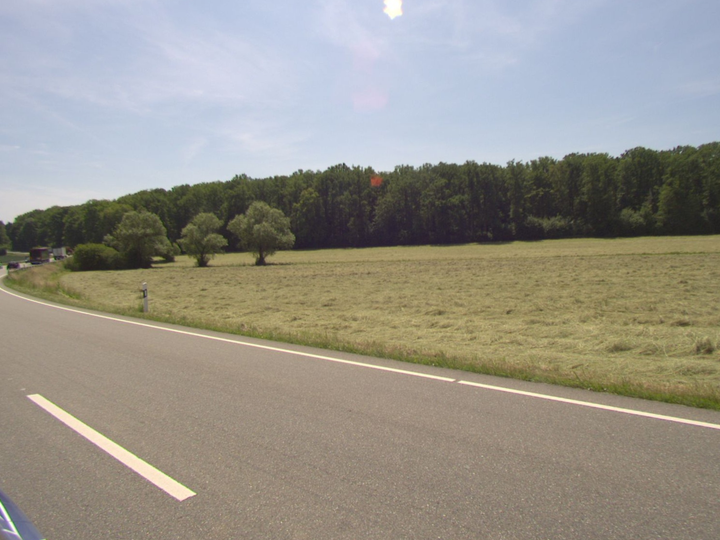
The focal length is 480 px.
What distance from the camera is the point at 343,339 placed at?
1646 centimetres

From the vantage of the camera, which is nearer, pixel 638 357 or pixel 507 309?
pixel 638 357

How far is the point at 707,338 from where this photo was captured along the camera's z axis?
11.3 m

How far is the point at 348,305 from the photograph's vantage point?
2711 centimetres

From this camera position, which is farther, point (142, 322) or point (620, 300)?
point (620, 300)

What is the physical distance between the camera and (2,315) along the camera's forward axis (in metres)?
17.4

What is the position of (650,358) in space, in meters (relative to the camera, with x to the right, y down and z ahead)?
(6.93, 2.05, 11.26)

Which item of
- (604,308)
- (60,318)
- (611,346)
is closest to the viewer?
(611,346)

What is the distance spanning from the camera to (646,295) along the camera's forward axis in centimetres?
2247

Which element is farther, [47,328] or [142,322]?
[142,322]

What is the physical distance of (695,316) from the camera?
16198mm

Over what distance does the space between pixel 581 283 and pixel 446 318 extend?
16489 millimetres

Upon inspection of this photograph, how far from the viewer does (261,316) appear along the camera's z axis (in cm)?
2403

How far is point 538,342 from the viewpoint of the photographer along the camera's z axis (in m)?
13.8

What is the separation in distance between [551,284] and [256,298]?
69.7ft

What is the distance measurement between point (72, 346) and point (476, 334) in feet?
34.9

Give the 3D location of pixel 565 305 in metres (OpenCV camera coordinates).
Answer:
(8.67, 1.47, 20.06)

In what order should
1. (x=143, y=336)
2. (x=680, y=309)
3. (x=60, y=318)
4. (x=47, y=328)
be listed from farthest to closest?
(x=680, y=309) > (x=60, y=318) > (x=47, y=328) > (x=143, y=336)

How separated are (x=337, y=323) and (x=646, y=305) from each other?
12063 mm

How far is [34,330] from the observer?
499 inches

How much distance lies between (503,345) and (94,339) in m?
10.4

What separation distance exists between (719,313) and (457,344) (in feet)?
32.4

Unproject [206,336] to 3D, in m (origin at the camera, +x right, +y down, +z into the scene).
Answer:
(-3.49, 1.47, 11.23)
